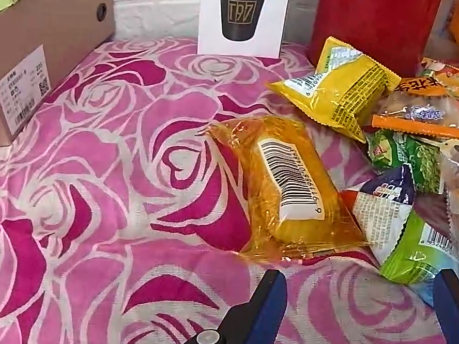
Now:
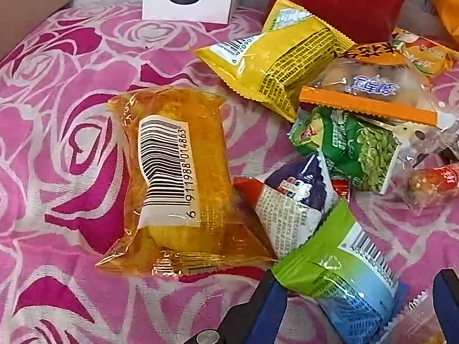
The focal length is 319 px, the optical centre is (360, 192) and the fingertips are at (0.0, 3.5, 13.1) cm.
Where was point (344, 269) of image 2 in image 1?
[428, 258]
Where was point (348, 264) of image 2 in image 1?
[430, 254]
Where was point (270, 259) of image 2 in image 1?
[367, 244]
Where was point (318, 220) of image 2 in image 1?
[408, 213]
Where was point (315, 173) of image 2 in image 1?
[404, 178]
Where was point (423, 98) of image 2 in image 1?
out of view
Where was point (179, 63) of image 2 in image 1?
[249, 95]
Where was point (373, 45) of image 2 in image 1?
[420, 79]
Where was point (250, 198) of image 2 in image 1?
[348, 202]
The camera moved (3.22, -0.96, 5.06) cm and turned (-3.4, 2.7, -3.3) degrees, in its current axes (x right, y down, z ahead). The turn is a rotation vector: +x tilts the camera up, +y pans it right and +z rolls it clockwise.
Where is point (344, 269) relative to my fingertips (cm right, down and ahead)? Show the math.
In image 1: (428, 258)
Lens distortion: small
With the camera's turn undone = (428, 258) rotated by (3.4, -2.7, 3.3) degrees = (409, 241)
Disparity in x = 409 - 344 = 65 px
Pixels from centre = 409 - 360 = 49 px
Depth = (focal length × move right - pixels from centre × move ahead) / disparity = (319 × 3.22 - 49 × 5.06) / 65 = (1027.18 - 247.94) / 65 = 779.24 / 65 = 12.0 cm
Right of the camera = (x - centre x) × depth / focal length = (344 - 360) × 12.0 / 319 = -0.6 cm
Down from the camera = (y - centre y) × depth / focal length = (269 - 192) × 12.0 / 319 = 2.9 cm
From the fingertips = (right, down, depth) - fingertips = (-0.6, 2.9, 12.0) - (0.0, 3.5, 13.1) = (-0.6, -0.6, -1.1) cm
Would the fingertips close on that exact spot? yes
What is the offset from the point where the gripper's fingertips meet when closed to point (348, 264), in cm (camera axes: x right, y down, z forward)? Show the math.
In image 1: (430, 254)
Lens distortion: small
With the camera's turn undone = (430, 254) rotated by (3.4, -2.7, 3.3) degrees = (411, 238)
Disparity in x = 411 - 348 = 63 px
Pixels from centre = 411 - 360 = 51 px
Depth = (focal length × move right - pixels from centre × move ahead) / disparity = (319 × 3.22 - 51 × 5.06) / 63 = (1027.18 - 258.06) / 63 = 769.12 / 63 = 12.2 cm
Right of the camera = (x - centre x) × depth / focal length = (348 - 360) × 12.2 / 319 = -0.5 cm
Down from the camera = (y - centre y) × depth / focal length = (264 - 192) × 12.2 / 319 = 2.8 cm
From the fingertips = (right, down, depth) - fingertips = (-0.5, 2.8, 12.2) - (0.0, 3.5, 13.1) = (-0.5, -0.7, -0.9) cm
Would the fingertips close on that exact spot? yes
